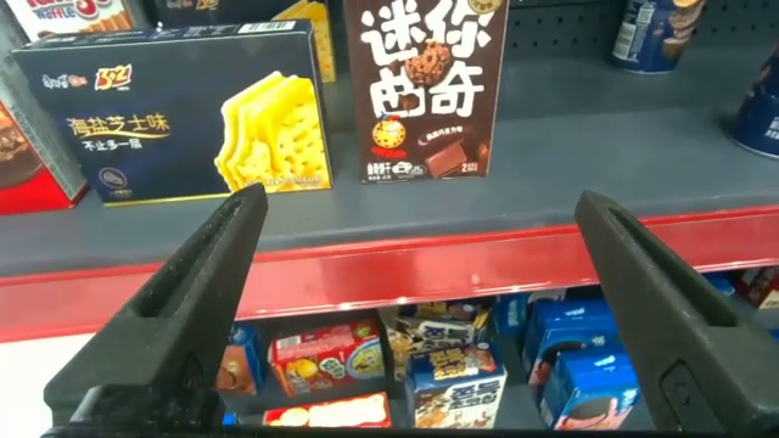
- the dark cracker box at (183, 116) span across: 111 millimeters
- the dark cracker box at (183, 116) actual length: 164 millimeters
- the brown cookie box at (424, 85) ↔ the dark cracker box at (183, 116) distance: 145 millimeters
